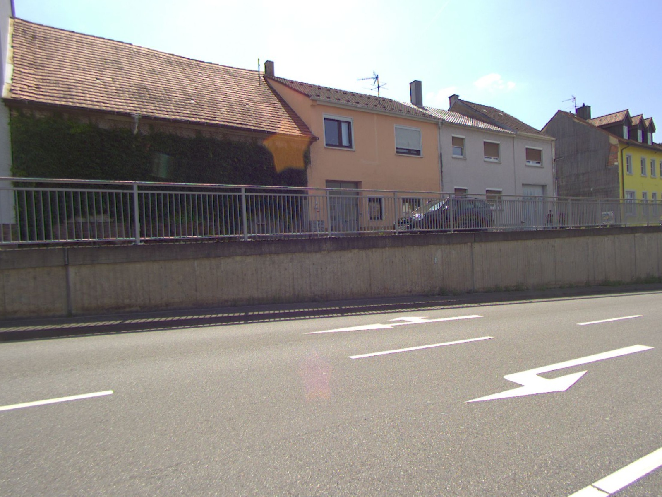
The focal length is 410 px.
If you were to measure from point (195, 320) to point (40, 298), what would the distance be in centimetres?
291

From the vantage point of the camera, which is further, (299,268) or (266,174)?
(266,174)

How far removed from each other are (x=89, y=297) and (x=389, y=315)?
643 centimetres

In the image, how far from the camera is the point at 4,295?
23.9ft

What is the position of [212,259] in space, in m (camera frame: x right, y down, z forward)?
(-2.78, 0.26, 9.40)

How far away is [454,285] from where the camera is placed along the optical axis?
13.8 metres

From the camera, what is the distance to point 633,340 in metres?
7.14

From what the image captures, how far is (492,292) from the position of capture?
541 inches

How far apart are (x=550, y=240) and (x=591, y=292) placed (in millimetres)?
2580

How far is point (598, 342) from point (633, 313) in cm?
438

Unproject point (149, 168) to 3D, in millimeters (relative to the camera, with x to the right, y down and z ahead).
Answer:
(-6597, -2773, 14589)

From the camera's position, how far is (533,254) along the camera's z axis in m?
16.4

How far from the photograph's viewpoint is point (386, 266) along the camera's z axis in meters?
12.3

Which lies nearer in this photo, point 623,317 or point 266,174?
point 623,317

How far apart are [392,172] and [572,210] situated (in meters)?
8.47

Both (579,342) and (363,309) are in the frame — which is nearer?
(579,342)

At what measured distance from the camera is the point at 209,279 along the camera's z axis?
933cm

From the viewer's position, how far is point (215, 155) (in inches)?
629

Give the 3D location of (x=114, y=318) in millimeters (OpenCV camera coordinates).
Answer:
(-4189, 1299, 7726)

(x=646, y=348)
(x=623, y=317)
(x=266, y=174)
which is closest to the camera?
(x=646, y=348)

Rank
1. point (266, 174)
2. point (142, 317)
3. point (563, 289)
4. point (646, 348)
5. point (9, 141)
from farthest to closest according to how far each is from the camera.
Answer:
1. point (266, 174)
2. point (563, 289)
3. point (9, 141)
4. point (142, 317)
5. point (646, 348)

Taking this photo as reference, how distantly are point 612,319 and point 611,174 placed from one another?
114 ft

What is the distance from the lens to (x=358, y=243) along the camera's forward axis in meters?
11.6
